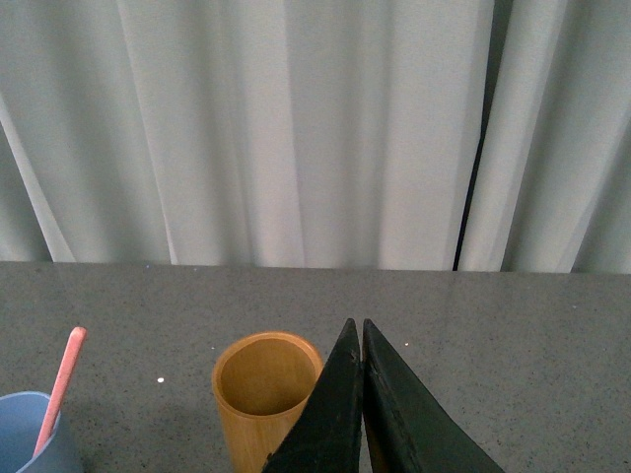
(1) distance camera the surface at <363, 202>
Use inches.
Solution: about 23.5 inches
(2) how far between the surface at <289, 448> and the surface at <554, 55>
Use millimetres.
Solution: about 584 millimetres
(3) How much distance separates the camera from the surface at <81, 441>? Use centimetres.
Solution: about 37.6 centimetres
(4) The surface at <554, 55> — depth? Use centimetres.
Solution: about 48.5 centimetres
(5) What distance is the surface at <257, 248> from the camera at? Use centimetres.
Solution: about 64.5 centimetres
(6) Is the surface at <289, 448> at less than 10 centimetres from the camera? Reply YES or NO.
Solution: YES
